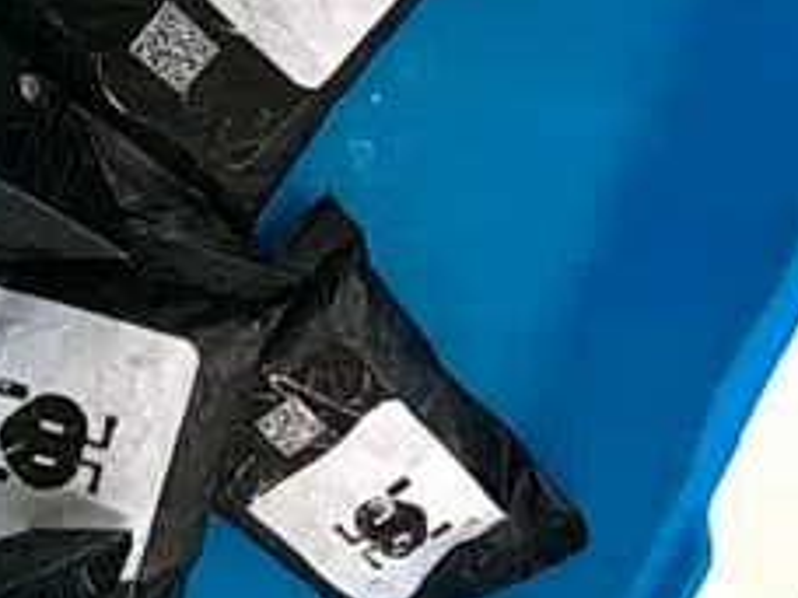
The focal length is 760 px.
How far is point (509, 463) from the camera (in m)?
0.228
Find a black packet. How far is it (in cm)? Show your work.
Position in the image: (386, 487)
Endpoints: (249, 534), (451, 377)
Size in pixels = sqrt((451 - 249)**2 + (534 - 377)**2) = 256 px
True size ~ 7.3 cm
Distance from the camera = focal length * true size / size in pixels = 760 * 7.3 / 256 = 21.7 cm
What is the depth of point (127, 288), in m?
0.161
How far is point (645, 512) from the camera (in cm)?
21.9
